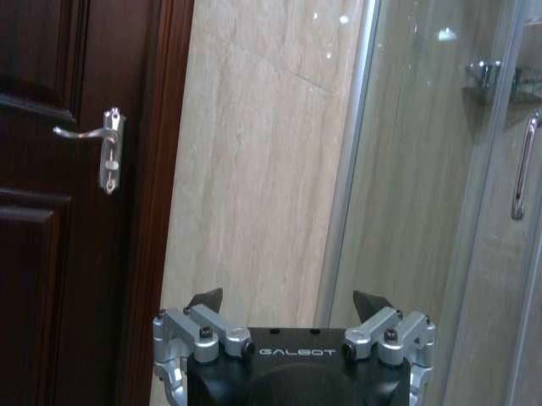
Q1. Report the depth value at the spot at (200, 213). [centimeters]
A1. Approximately 63.8 cm.

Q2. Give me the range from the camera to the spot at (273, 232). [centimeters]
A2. Approximately 74.6 cm.

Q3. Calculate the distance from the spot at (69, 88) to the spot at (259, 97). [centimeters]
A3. Approximately 40.2 cm.

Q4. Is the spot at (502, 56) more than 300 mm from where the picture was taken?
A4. Yes.

